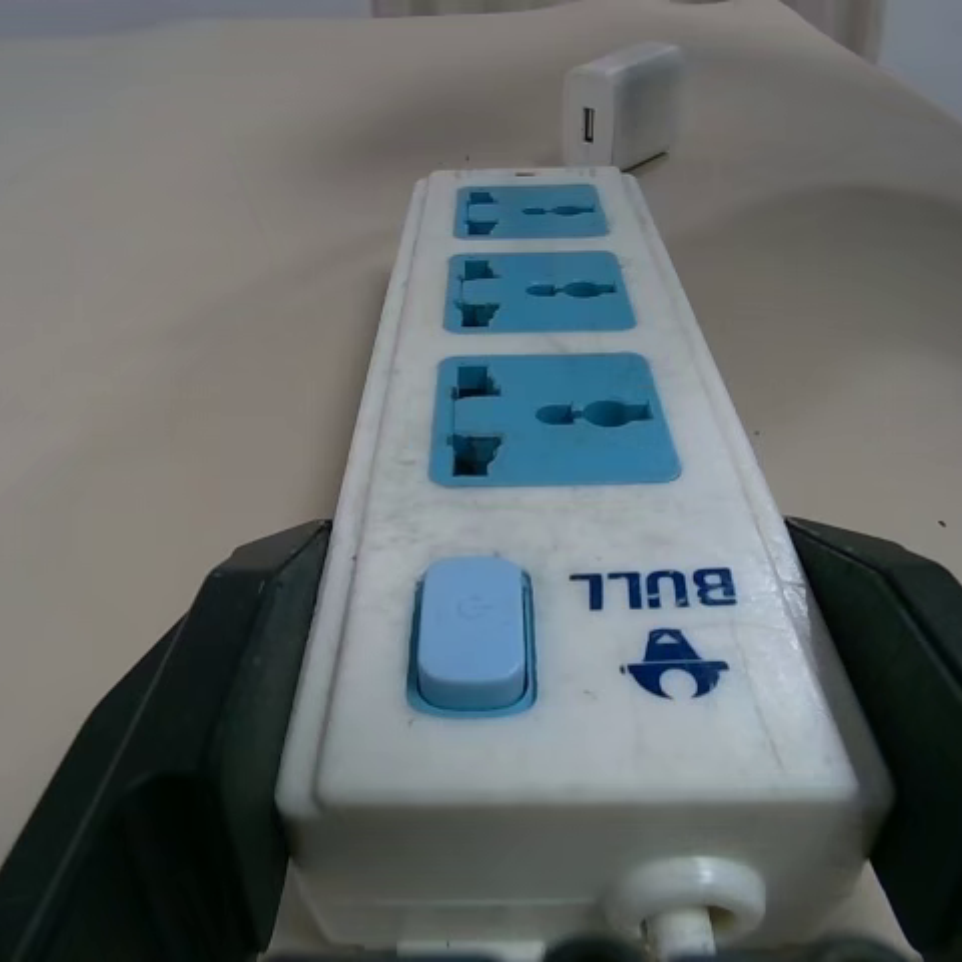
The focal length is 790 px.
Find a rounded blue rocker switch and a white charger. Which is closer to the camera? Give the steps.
Rounded blue rocker switch: pixel (473, 638), depth ~ 7.5 cm
White charger: pixel (618, 105), depth ~ 24.7 cm
Depths: 7.5 < 24.7
Answer: rounded blue rocker switch
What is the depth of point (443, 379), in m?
0.119
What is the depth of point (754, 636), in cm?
7.7
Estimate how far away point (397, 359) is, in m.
0.125
